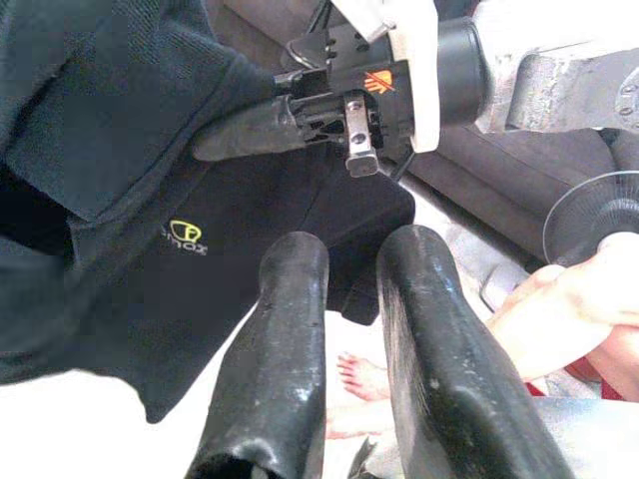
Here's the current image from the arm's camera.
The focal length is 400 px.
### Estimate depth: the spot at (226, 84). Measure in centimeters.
Somewhere near 17.3cm.

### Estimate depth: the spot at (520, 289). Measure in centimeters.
Somewhere near 65.3cm.

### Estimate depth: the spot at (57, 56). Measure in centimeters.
Somewhere near 14.0cm.

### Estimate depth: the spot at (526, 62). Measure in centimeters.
Somewhere near 15.6cm.

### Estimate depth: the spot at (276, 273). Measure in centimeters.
Somewhere near 8.3cm.

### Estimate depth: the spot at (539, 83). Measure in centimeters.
Somewhere near 15.5cm.

